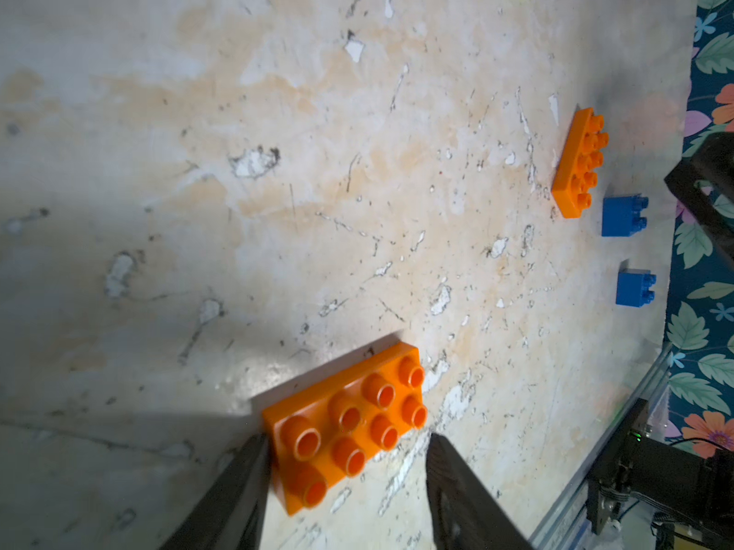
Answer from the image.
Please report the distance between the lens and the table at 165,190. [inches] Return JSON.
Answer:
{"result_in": 2.9}
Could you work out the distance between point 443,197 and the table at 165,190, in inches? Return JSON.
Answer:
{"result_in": 4.3}
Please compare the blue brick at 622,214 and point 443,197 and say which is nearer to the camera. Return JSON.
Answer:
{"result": "point 443,197"}
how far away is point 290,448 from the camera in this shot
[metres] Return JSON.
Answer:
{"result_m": 0.091}
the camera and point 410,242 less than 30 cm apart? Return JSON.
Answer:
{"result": true}
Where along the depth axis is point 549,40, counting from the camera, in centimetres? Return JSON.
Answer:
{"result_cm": 19.3}
